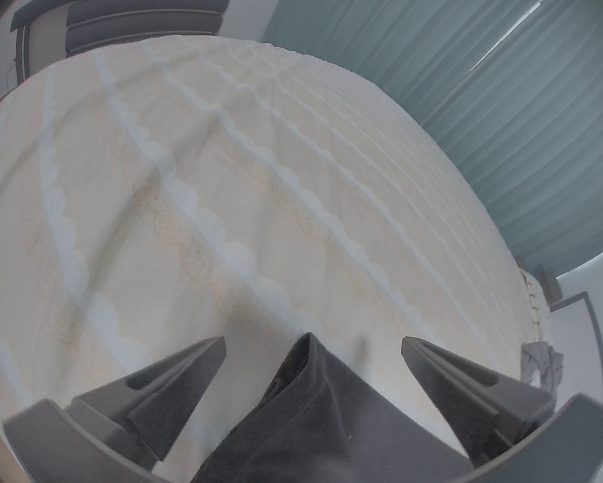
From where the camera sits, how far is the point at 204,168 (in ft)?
0.417

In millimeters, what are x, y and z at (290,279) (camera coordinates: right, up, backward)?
(-7, -24, -120)

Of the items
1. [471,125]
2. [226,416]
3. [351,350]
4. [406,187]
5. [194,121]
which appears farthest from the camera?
[471,125]

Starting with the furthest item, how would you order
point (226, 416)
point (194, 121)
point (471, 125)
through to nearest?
point (471, 125), point (194, 121), point (226, 416)

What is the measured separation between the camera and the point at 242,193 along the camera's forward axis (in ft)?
0.431

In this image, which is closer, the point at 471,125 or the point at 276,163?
the point at 276,163

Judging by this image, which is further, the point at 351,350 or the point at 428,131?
the point at 428,131

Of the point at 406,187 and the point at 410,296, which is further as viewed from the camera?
the point at 406,187

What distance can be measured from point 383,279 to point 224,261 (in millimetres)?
128

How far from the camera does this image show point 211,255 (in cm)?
10.4

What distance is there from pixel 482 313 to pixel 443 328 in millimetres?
165

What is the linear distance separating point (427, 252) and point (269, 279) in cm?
20.6

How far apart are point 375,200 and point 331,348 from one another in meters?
0.164

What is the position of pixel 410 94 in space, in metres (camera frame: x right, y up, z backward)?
(0.724, 1.011, -1.000)

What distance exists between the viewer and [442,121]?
970 millimetres

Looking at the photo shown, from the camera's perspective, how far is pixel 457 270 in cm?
24.0

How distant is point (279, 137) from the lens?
0.184 metres

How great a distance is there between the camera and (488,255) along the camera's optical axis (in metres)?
0.394

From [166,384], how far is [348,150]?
0.277m

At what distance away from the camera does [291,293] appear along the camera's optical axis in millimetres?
116

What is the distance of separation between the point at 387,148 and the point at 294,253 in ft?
1.023

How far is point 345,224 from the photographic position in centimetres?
16.6

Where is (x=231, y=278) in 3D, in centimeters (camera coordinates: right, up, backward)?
(-3.9, -2.0, -10.3)
